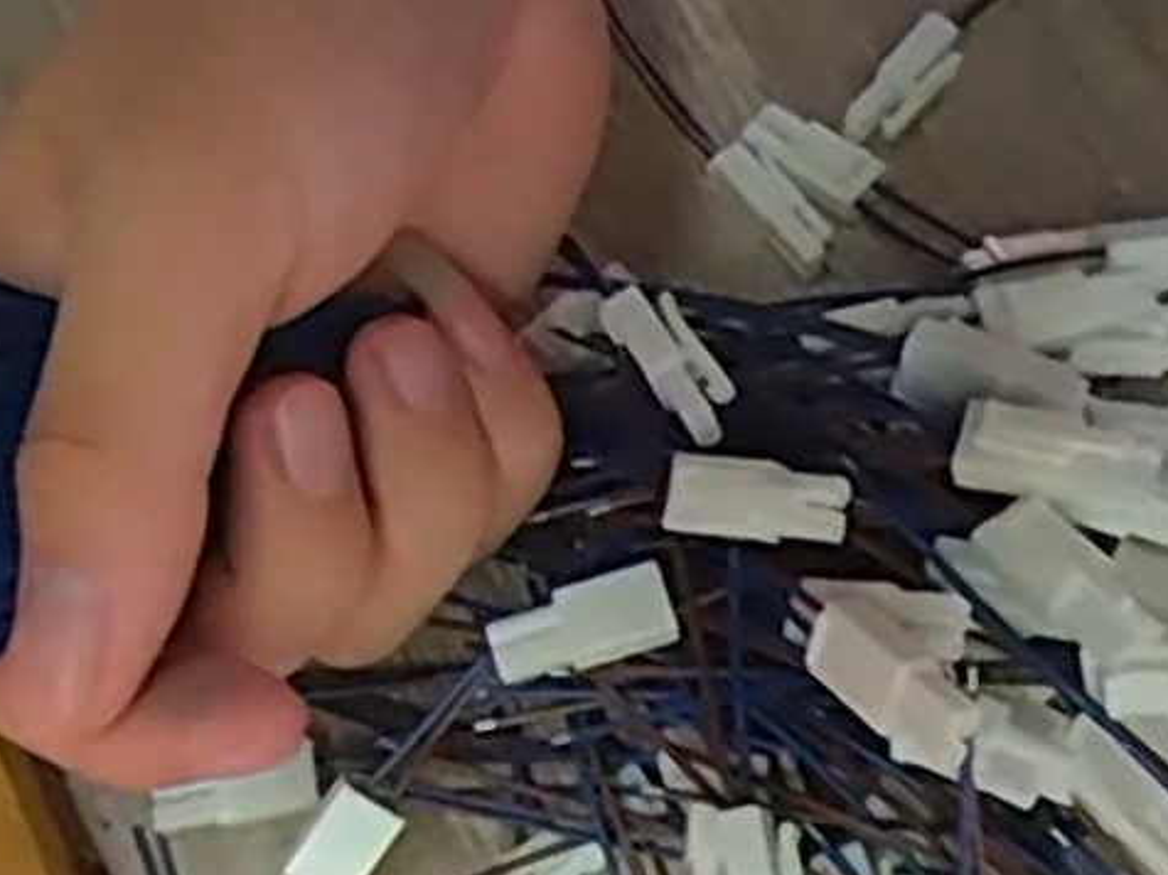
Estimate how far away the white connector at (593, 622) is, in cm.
23.8
